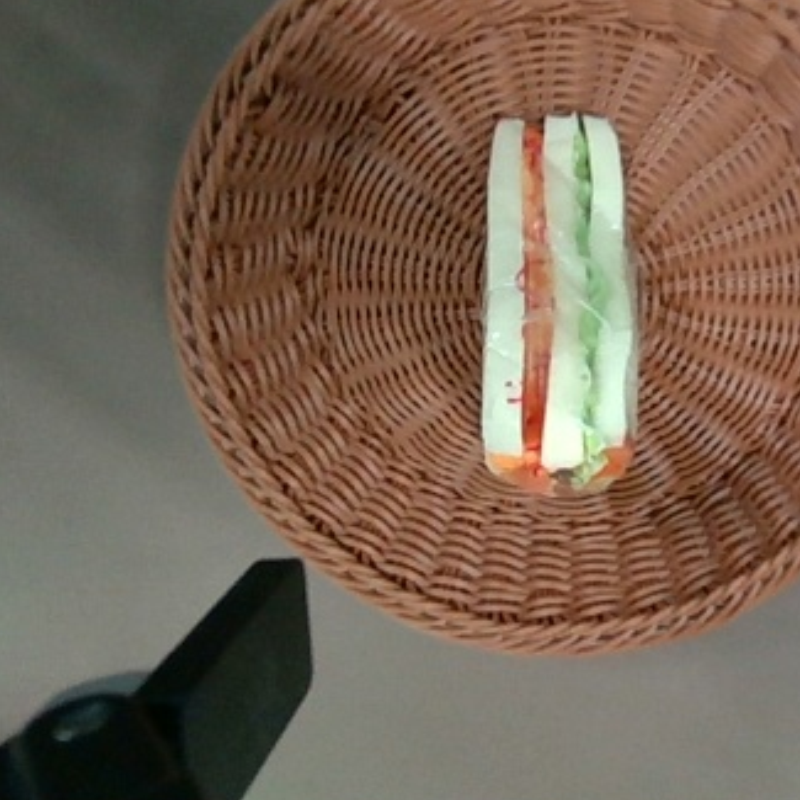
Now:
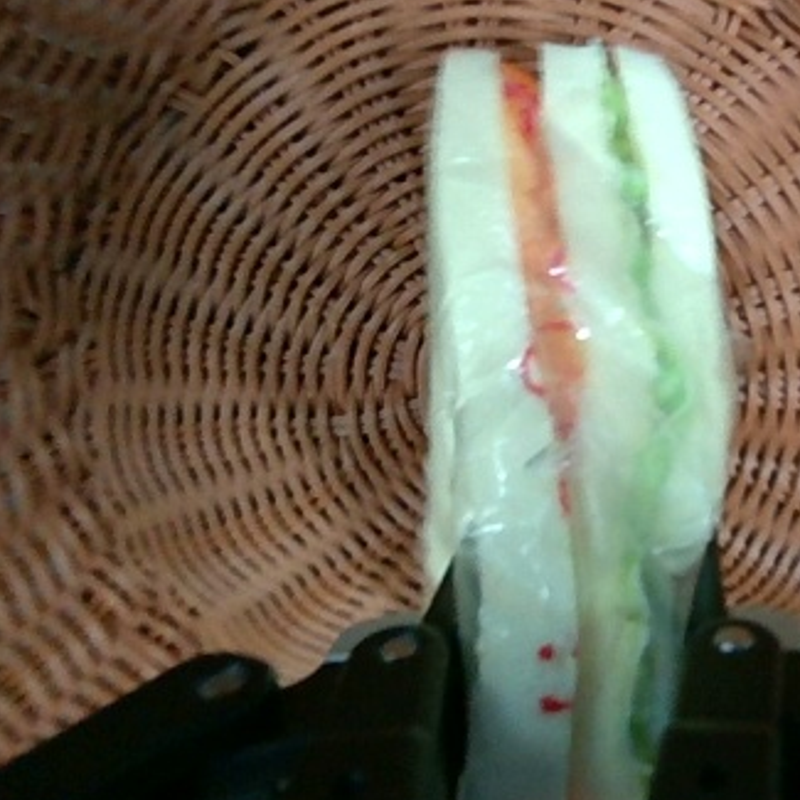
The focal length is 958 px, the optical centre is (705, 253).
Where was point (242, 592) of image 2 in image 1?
[418, 417]
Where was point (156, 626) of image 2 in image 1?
[369, 439]
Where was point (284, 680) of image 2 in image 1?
[445, 469]
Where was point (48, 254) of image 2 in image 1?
[301, 219]
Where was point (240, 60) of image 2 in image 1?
[405, 100]
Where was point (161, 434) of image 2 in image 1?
[368, 323]
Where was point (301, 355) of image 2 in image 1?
[448, 273]
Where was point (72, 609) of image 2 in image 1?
[325, 425]
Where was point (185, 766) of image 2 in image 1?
on the gripper
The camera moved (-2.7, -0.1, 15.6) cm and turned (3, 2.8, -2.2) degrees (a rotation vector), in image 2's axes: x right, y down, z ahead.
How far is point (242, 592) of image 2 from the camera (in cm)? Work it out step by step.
In image 1: (418, 417)
Lens distortion: small
Without the rotation = (418, 417) rotated by (-3, -2.8, 2.2) degrees = (356, 460)
Disparity in y = 460 - 592 = -132 px
Pixels from centre = 460 - 253 = 207 px
Depth = (focal length * move down - pixels from centre * move ahead) / disparity = (958 * (-0.1) - 207 * 15.6) / (-132) = (-95.8 - 3229.2) / (-132) = -3325 / (-132) = 25.2 cm
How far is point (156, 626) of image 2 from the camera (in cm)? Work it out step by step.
In image 1: (369, 439)
Lens distortion: small
Without the rotation = (369, 439) rotated by (-3, -2.8, 2.2) degrees = (303, 481)
Disparity in x = 303 - 156 = 147 px
Pixels from centre = 303 - 705 = -402 px
Depth = (focal length * move right - pixels from centre * move ahead) / disparity = (958 * (-2.7) - (-402) * 15.6) / 147 = (-2586.6 - (-6271.2)) / 147 = 3684.6 / 147 = 25.1 cm
